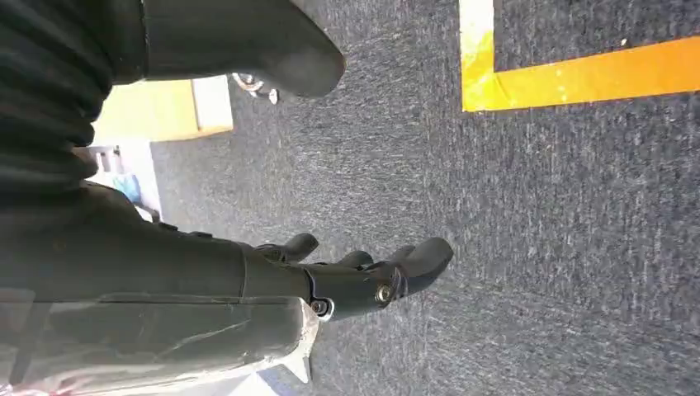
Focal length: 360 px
- farther from viewpoint pixel (648, 124) vs pixel (132, 133): pixel (132, 133)
- pixel (662, 118) depth from viewpoint (inches): 16.5
- range offset pixel (561, 295) behind pixel (658, 308) (inches): 3.4
- camera depth of pixel (476, 30) (inches): 22.3
- measured depth of pixel (515, 286) (inches): 23.8
- pixel (662, 118) distance from pixel (658, 308) (inches): 9.7
